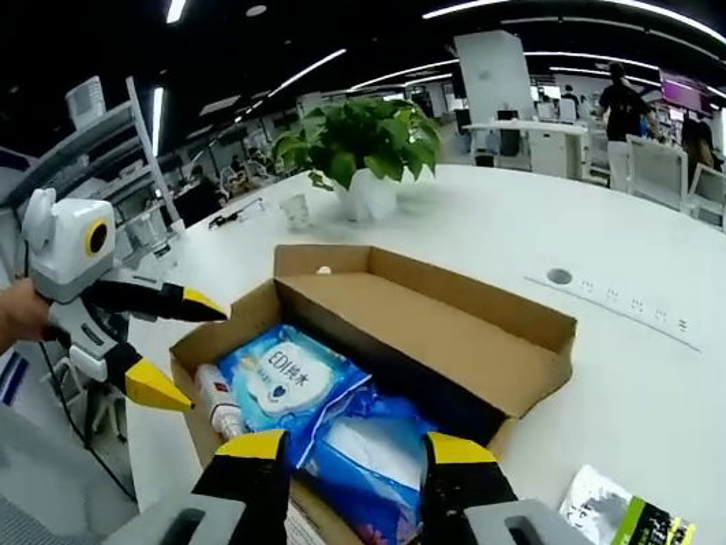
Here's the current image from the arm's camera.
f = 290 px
Input: Find the distance between point <187, 167> and the camera.
Output: 5.30 meters
Input: distance from camera to point <434, 96>?
Output: 5.08 meters
Input: Of point <516, 172> and point <169, 159>, which one is farther from the camera?
Output: point <169, 159>
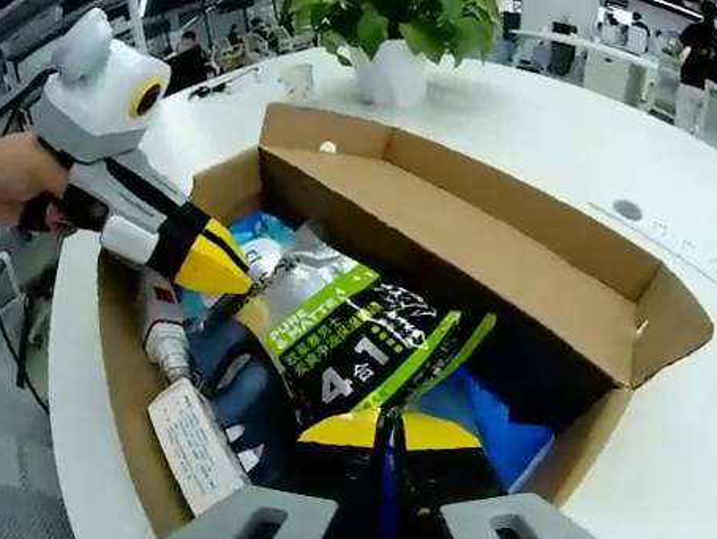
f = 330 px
Input: Find the distance between point <488, 218> and the camera.
Output: 0.25 meters
Input: distance from camera to point <572, 237>?
Output: 0.22 meters
Input: Of point <496, 192> and point <452, 373>, which one is farther from the camera?
Output: point <496, 192>
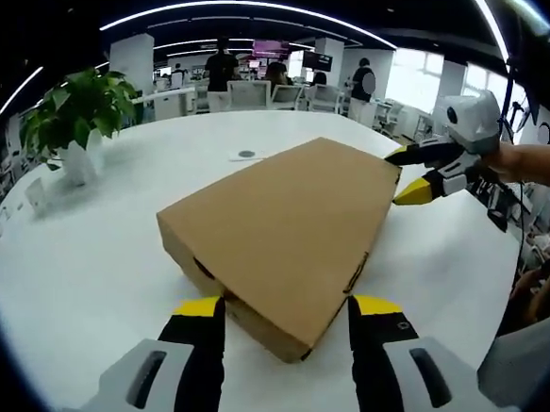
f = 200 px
Input: Find the distance between point <233, 69> and the camera.
Output: 2.18 meters
Input: distance from camera to point <208, 68>?
Output: 2.08 meters
Input: Of point <381, 164> and point <267, 188>, which one is farther from the camera?
Output: point <381, 164>
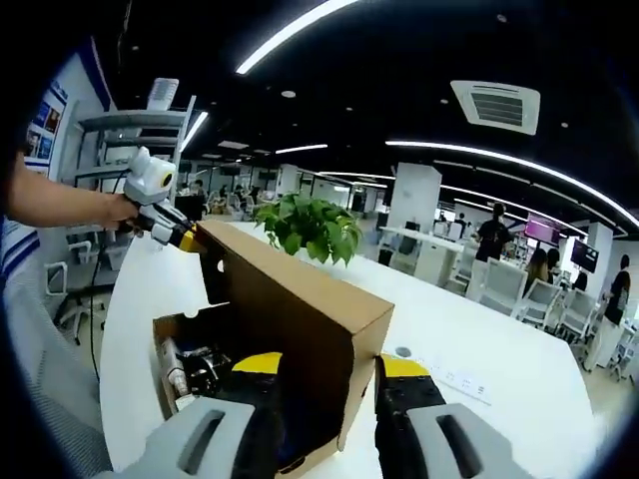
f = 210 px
Input: Find the distance between point <393, 201> and the camera.
Output: 5.36 meters
Input: distance from camera to point <170, 338>?
Output: 0.26 meters
Input: Of point <439, 162> and point <283, 172>, which one is farther from the camera?
Output: point <283, 172>
